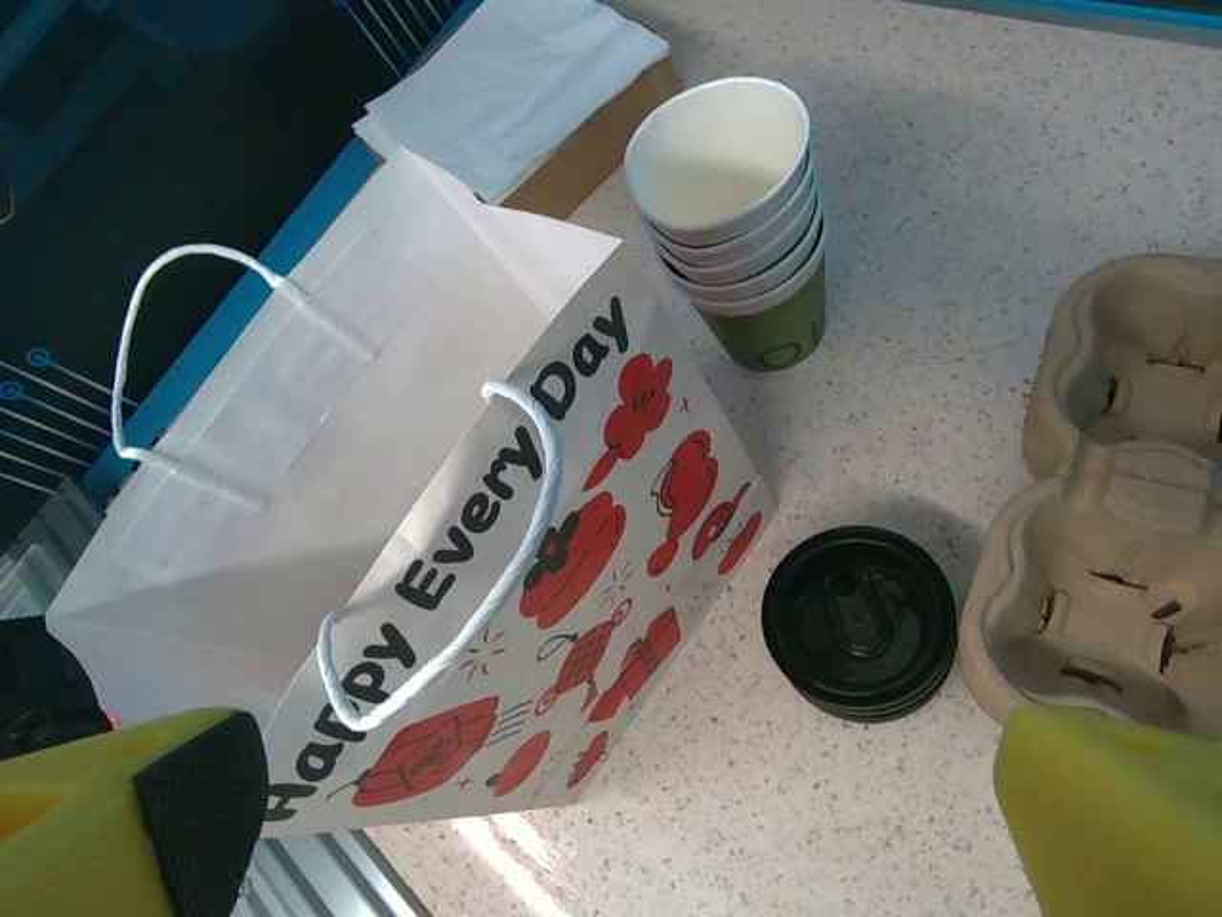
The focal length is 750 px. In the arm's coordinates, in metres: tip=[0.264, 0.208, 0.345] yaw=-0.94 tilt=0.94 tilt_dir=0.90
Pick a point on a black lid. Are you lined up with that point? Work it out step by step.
Black lid: pixel (860, 606)
Going straight down, the gripper lands at: (848, 795)
Error right in the picture: about 0.020 m
Error up in the picture: about 0.085 m
Picture right, in the arm's axes = (cos(yaw), sin(yaw)) = (cos(-0.94), sin(-0.94)) = (0.590, -0.808)
Picture up, in the arm's axes = (-sin(yaw), cos(yaw)) = (0.808, 0.590)
Move = error right * picture right + error up * picture up = 0.020 * (0.590, -0.808) + 0.085 * (0.808, 0.590) = (0.080, 0.034) m
Goal = tip + move = (0.264, 0.208) + (0.080, 0.034) = (0.344, 0.242) m
Distance to move = sqrt(0.080^2 + 0.034^2) = 0.087 m
Lined up (within 0.02 m)? 0.087 >= 0.02, so no
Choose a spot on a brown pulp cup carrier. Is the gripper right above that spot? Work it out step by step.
Brown pulp cup carrier: pixel (1093, 610)
Going straight down, the gripper lands at: (848, 795)
Error right in the picture: about 0.117 m
Error up in the picture: about 0.070 m
Picture right, in the arm's axes = (cos(yaw), sin(yaw)) = (cos(-0.94), sin(-0.94)) = (0.590, -0.808)
Picture up, in the arm's axes = (-sin(yaw), cos(yaw)) = (0.808, 0.590)
Move = error right * picture right + error up * picture up = 0.117 * (0.590, -0.808) + 0.070 * (0.808, 0.590) = (0.126, -0.053) m
Goal = tip + move = (0.264, 0.208) + (0.126, -0.053) = (0.390, 0.155) m
Distance to move = sqrt(0.126^2 + (-0.053)^2) = 0.137 m
Lined up (within 0.02 m)? 0.137 >= 0.02, so no
